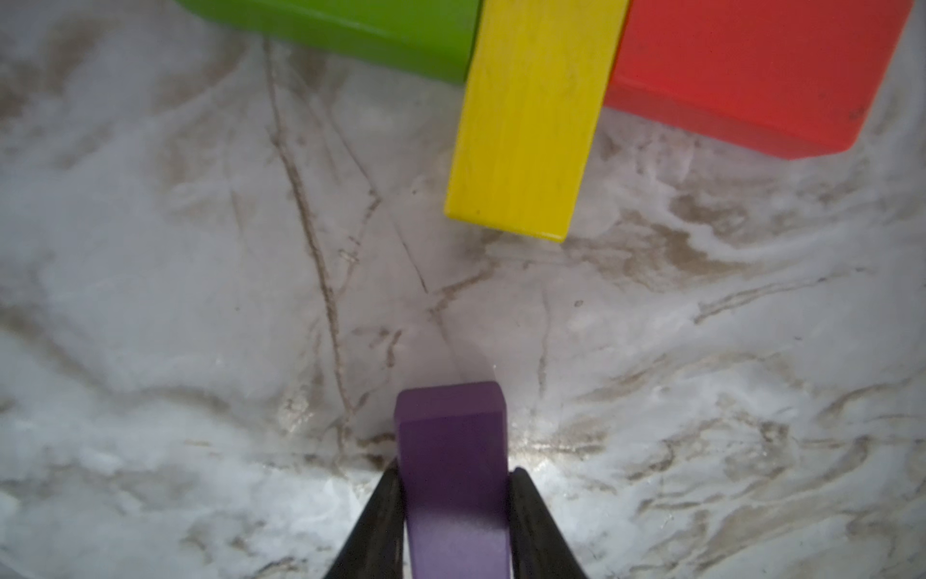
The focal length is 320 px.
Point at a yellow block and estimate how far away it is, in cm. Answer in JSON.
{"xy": [545, 43], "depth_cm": 6.5}
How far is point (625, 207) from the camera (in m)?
0.088
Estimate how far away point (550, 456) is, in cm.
10.5
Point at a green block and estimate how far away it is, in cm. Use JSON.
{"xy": [410, 34], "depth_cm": 6.3}
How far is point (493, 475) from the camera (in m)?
0.086
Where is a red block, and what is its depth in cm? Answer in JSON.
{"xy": [763, 75], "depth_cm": 6.9}
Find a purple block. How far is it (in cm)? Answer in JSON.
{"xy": [451, 427], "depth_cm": 8.3}
